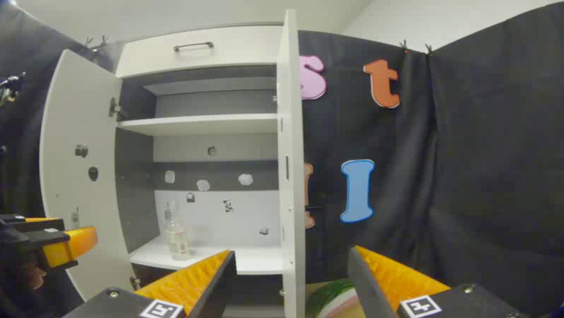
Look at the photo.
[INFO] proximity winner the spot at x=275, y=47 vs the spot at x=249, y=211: spot at x=275, y=47
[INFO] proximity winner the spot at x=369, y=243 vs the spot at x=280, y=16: spot at x=369, y=243
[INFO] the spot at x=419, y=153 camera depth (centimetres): 93.8
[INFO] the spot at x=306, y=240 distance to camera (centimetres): 91.9
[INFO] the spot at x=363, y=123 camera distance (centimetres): 91.9
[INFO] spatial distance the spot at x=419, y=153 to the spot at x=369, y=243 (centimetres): 53.3
